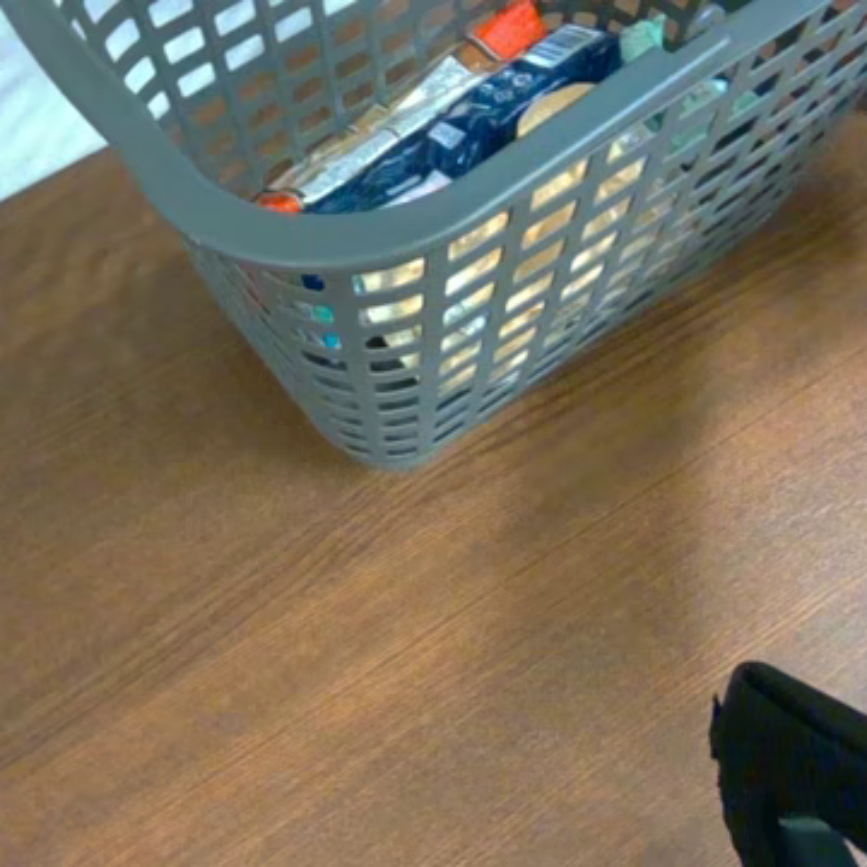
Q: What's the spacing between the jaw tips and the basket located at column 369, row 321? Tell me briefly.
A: approx 21.1 cm
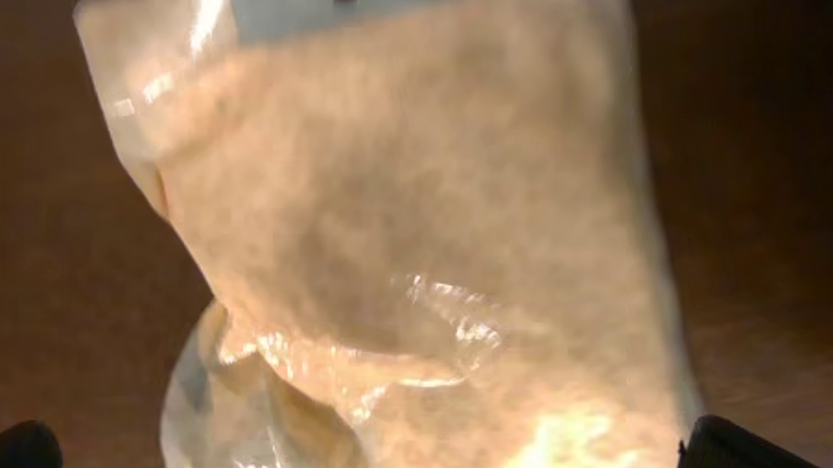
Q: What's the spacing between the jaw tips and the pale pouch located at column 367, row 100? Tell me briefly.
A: approx 9.7 cm
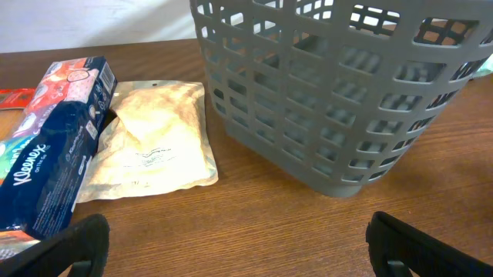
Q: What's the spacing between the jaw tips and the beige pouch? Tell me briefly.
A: approx 22.2 cm
